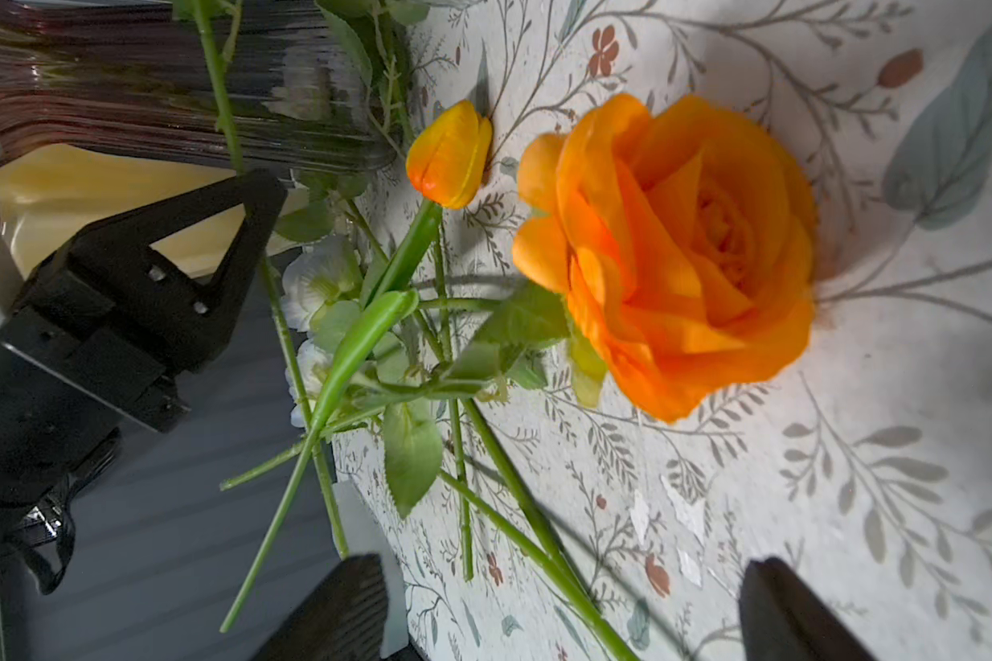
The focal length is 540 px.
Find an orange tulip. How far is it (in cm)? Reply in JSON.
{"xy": [448, 153], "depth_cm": 23.9}
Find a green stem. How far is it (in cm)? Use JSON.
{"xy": [566, 582], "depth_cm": 23.0}
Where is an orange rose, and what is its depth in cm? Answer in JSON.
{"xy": [673, 237], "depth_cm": 10.8}
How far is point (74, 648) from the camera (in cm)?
62.8
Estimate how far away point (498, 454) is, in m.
0.28
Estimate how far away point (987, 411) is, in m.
0.10
